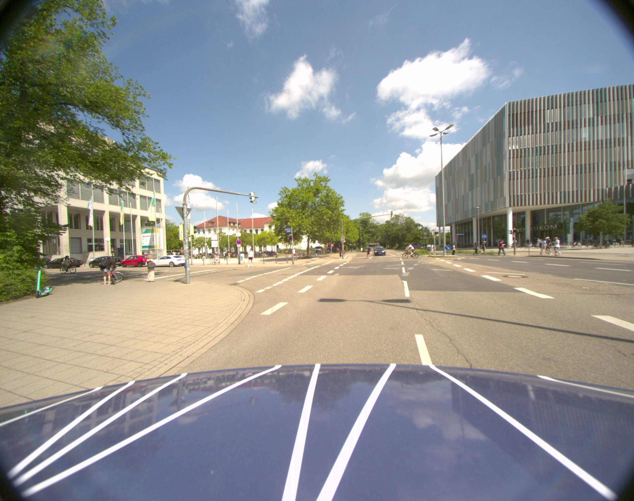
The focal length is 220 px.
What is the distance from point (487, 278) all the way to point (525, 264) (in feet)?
35.3

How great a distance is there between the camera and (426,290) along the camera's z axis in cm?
802

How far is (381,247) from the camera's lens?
130 feet

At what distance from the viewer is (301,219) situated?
29.0 m

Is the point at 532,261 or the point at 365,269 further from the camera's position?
the point at 532,261

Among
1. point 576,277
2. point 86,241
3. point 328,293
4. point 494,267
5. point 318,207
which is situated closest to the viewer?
point 328,293

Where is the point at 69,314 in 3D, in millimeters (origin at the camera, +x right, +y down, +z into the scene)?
(-6997, 1716, 6260)

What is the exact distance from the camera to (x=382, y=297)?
7397mm

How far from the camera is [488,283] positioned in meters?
8.79

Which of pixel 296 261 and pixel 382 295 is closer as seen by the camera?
pixel 382 295

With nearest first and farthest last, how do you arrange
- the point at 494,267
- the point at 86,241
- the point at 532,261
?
the point at 494,267, the point at 532,261, the point at 86,241

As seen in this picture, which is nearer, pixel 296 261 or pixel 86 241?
pixel 296 261

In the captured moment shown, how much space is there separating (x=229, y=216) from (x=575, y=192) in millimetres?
65436

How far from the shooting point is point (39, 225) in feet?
41.8

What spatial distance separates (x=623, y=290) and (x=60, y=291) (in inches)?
863

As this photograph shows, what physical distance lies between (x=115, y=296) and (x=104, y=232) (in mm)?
40718

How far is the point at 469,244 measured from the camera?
2791 inches

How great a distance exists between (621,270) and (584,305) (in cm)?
1197

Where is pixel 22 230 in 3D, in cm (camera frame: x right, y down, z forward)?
(-1294, -99, 974)

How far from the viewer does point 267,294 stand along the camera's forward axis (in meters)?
8.87

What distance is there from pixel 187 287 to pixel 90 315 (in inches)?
204

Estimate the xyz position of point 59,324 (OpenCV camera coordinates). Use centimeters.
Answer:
(-625, 172, 538)

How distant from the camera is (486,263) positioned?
17207 millimetres
